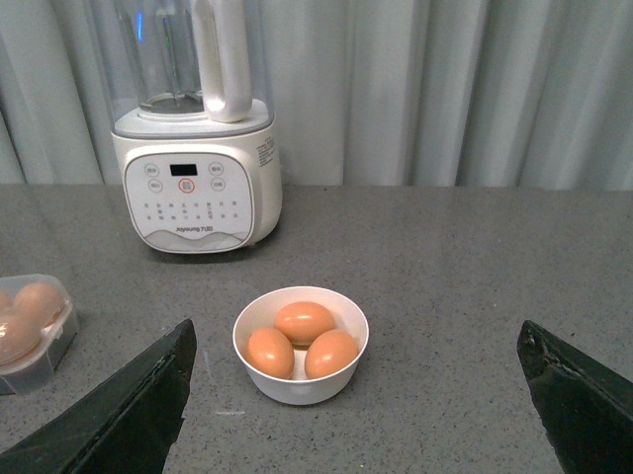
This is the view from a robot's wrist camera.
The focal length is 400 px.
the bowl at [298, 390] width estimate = 11.8 cm.
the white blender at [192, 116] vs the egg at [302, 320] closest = The egg.
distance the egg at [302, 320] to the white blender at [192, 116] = 28.1 cm.
